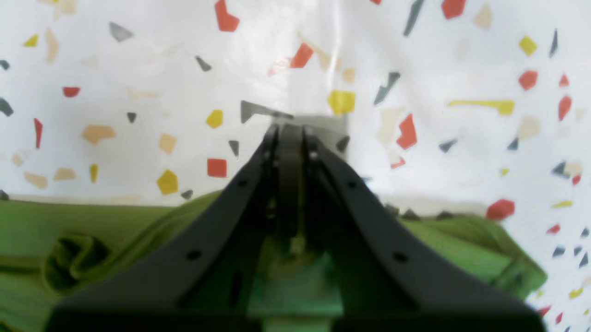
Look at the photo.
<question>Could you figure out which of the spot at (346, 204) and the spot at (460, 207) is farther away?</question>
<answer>spot at (460, 207)</answer>
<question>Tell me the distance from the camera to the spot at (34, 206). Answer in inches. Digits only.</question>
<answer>4.8</answer>
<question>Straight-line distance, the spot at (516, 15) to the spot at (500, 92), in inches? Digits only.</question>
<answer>1.2</answer>
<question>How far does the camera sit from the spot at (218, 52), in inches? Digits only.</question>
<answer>4.1</answer>
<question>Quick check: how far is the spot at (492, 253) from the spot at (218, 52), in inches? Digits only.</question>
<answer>6.0</answer>
